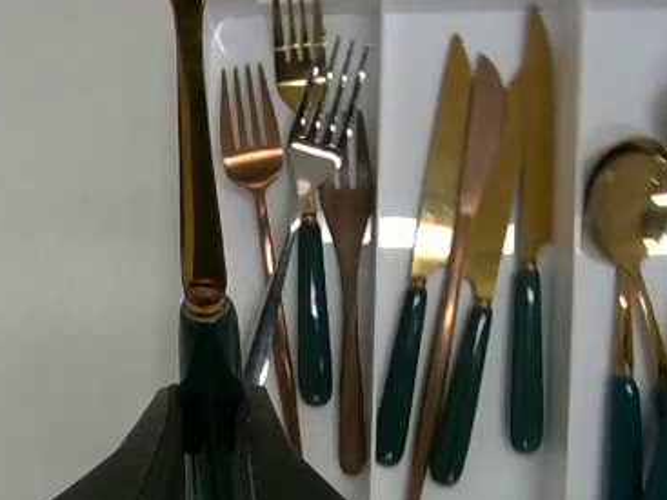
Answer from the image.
**Question:** Is point (211, 266) more remote from the camera than point (493, 308)?
1: No
2: Yes
**Answer:** 1: No

**Question:** Give me the range from the camera to point (326, 230).
1: 335 millimeters
2: 203 millimeters
**Answer:** 1: 335 millimeters

**Question:** Which is the more faraway one, point (368, 451) or point (202, 219)?
1: point (202, 219)
2: point (368, 451)
**Answer:** 2: point (368, 451)

